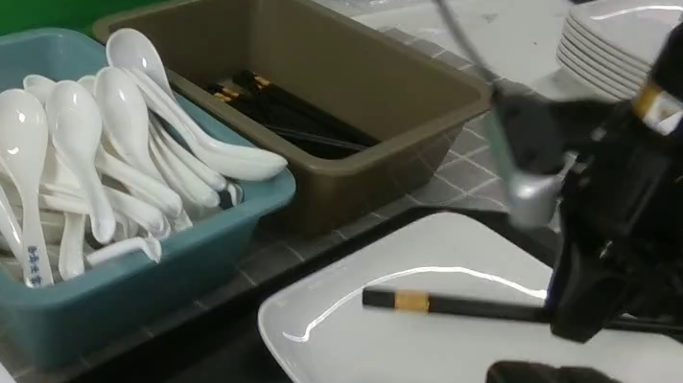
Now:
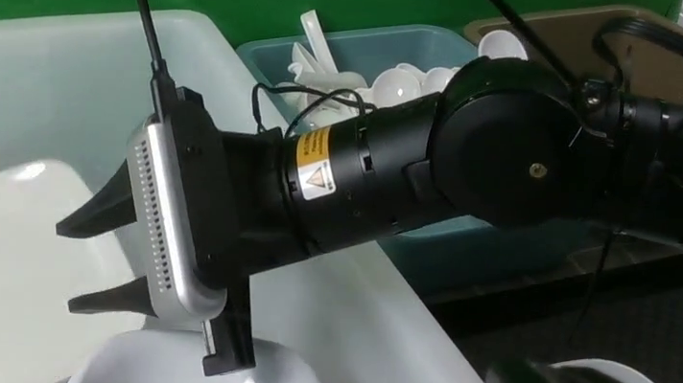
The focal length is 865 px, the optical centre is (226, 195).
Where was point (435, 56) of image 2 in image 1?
[65, 64]
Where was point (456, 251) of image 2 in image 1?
[110, 297]
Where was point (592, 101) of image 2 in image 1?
moved
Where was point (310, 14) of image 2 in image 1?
out of view
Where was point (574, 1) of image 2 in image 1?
out of view
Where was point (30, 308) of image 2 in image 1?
out of view
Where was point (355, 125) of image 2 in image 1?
moved
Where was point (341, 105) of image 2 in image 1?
out of view
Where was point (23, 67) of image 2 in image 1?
out of view
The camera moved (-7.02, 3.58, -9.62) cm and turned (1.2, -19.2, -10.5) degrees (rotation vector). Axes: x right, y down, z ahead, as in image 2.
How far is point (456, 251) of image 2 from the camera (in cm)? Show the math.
In image 1: (110, 297)
Lens distortion: small
Without the rotation = (110, 297) rotated by (-1.2, 19.2, 10.5) degrees = (383, 320)
Disparity in x = 383 - 456 = -73 px
Pixels from centre = 383 - 226 = 157 px
Depth = (focal length × move right - pixels from centre × move ahead) / disparity = (865 × (-7.02) - 157 × (-9.62)) / (-73) = (-6072.3 - (-1510.34)) / (-73) = -4561.96 / (-73) = 62.5 cm
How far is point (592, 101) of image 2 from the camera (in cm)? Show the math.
In image 1: it moved, so can't triangulate
Depth ≈ 35.1 cm
